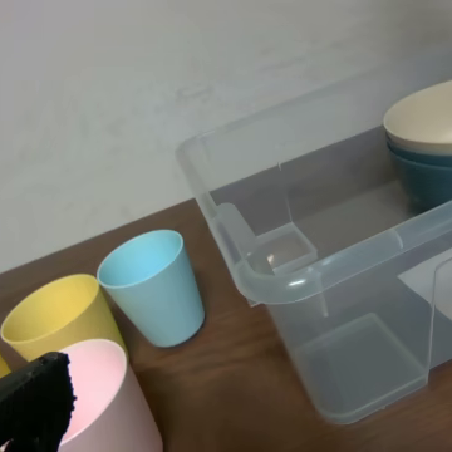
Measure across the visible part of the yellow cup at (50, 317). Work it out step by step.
Actual size: about 8.1 cm
Opposite edges: (3, 324), (108, 309)
Size in pixels = sqrt((108 - 3)^2 + (324 - 309)^2) = 106 px
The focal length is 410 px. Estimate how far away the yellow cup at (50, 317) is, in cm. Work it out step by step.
Distance from the camera = focal length * actual size / size in pixels = 410 * 8.1 / 106 = 31.3 cm
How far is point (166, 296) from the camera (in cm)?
32.9
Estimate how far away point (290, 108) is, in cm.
42.3
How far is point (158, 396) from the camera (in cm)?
32.1
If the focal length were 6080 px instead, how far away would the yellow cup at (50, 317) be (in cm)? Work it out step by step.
Distance from the camera = focal length * actual size / size in pixels = 6080 * 8.1 / 106 = 464.6 cm
